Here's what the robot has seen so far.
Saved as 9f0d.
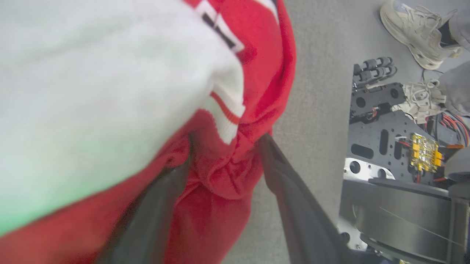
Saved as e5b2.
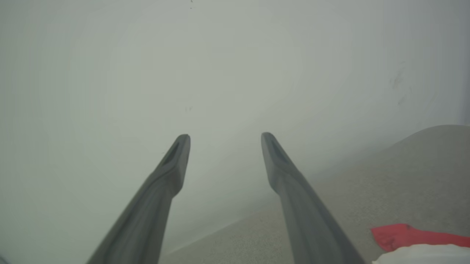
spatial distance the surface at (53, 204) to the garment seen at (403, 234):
76.8 cm
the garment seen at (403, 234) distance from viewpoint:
23.9 cm
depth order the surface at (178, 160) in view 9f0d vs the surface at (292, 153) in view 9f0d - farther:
the surface at (292, 153) in view 9f0d
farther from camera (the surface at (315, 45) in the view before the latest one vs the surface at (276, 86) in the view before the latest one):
the surface at (315, 45) in the view before the latest one
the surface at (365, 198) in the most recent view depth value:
35.0 cm
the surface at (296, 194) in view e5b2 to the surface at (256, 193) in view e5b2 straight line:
56.1 cm
